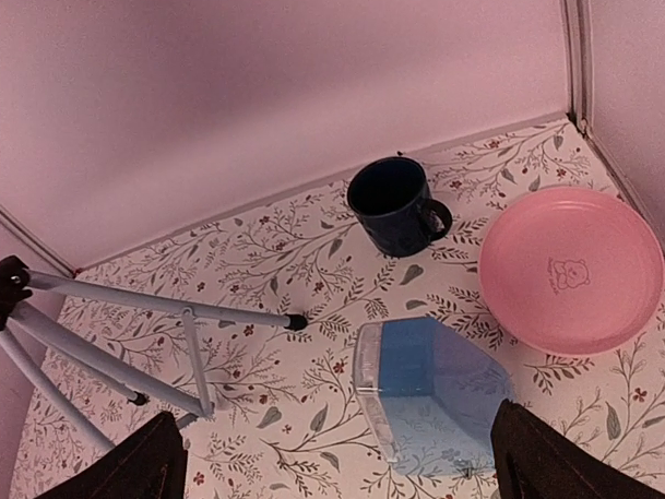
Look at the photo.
Between the pink plate at (570, 269) and the metronome at (431, 404), the distance is 10.6 in.
By my estimate, the metronome at (431, 404) is 6.0 in from the camera.
The distance between the lens and pixel (574, 18) is 13.9 in.
Along the camera's viewing axis, the pink plate at (570, 269) is 13.0 in out.
The camera is separated from pixel (230, 94) by 19.4 in.
Of pixel (66, 60) and pixel (596, 213), the one nearer the lens is pixel (596, 213).
In terms of distance to the camera, between pixel (637, 111) and pixel (123, 2) the larger belongs to pixel (123, 2).
